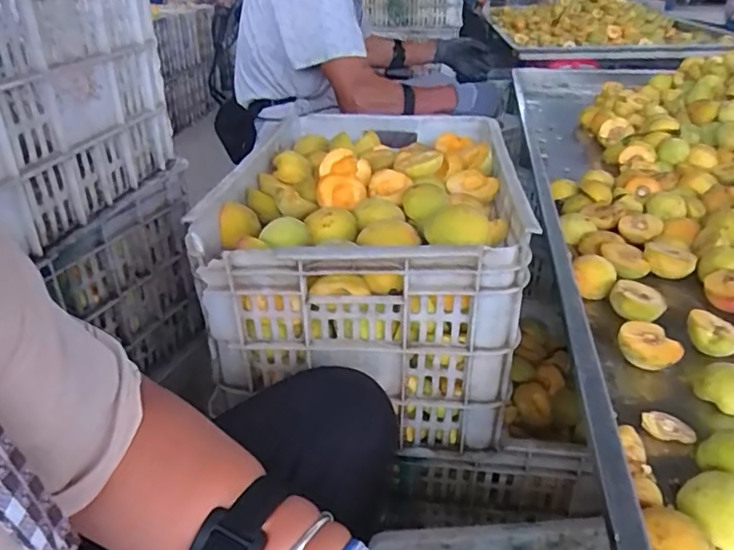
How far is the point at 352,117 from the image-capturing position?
3.196 feet

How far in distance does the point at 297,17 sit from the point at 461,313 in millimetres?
778

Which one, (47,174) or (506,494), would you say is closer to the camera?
(47,174)

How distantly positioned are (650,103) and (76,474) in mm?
1407

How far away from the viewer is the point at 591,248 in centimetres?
84.2

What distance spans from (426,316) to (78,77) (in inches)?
15.99

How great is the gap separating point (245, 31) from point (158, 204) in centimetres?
56.4

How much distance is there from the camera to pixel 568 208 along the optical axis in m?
1.002

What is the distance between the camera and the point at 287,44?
1.145m

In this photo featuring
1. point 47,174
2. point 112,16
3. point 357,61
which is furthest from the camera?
point 357,61

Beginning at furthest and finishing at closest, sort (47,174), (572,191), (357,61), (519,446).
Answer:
(357,61), (572,191), (519,446), (47,174)

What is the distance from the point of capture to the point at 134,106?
64.9 centimetres

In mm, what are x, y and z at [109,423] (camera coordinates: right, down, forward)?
(-145, 84, 330)

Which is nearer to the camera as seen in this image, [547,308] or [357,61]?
[547,308]

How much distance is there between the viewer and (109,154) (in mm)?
615

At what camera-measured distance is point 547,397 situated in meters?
0.852

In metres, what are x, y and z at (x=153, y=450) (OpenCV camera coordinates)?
(-0.128, 0.105, 0.351)

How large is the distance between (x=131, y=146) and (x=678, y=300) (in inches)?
27.89

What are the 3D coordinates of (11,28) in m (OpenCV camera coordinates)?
(-0.283, -0.196, 0.465)

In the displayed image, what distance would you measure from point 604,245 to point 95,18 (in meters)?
0.680

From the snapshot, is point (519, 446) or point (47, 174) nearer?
point (47, 174)

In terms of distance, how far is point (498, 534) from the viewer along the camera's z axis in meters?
0.600

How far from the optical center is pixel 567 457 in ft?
2.308
